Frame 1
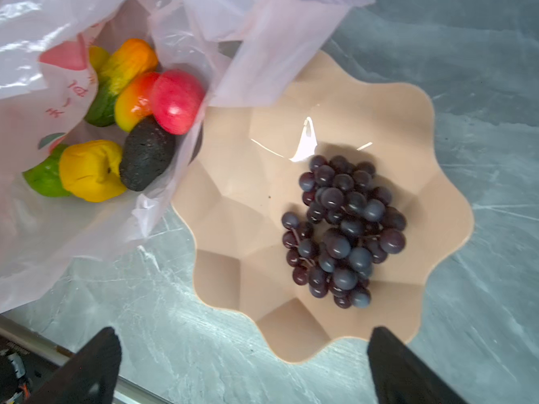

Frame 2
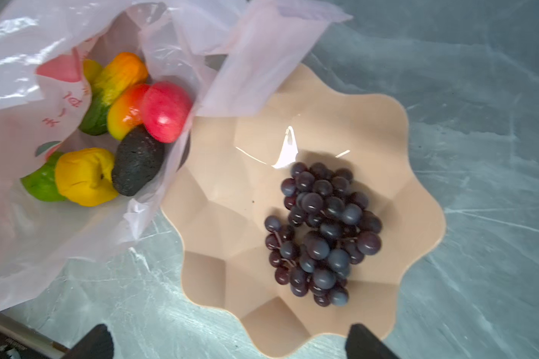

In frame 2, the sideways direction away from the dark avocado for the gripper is right.
